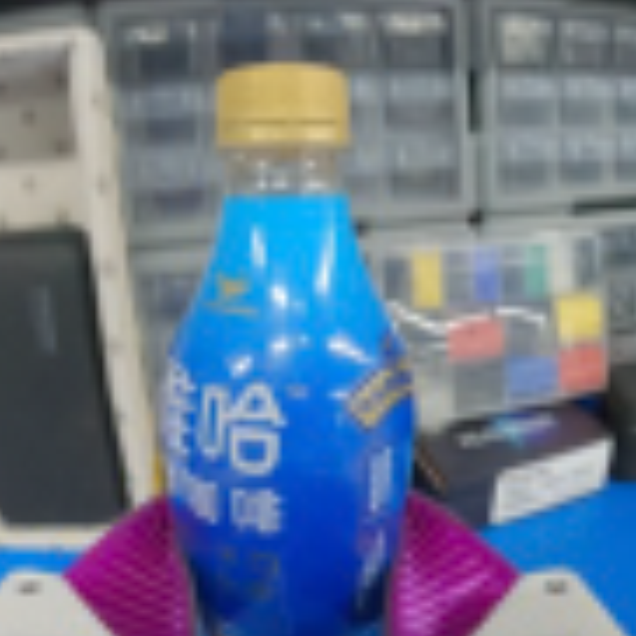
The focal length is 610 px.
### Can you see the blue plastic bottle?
Yes.

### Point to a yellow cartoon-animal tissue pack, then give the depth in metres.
I don't see any yellow cartoon-animal tissue pack in this image.

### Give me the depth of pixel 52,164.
0.390 m.

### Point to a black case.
24,359

